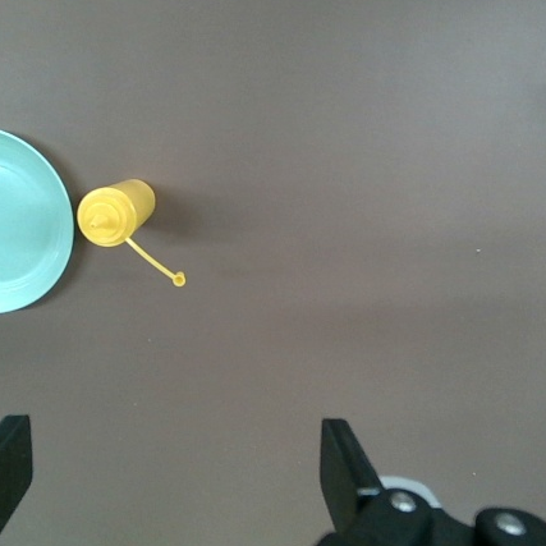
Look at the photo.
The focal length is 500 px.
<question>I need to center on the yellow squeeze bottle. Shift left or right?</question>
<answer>Left</answer>
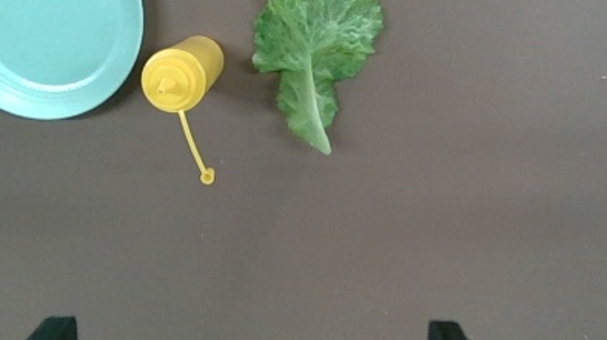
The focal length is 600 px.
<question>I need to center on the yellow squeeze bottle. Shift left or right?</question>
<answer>Left</answer>
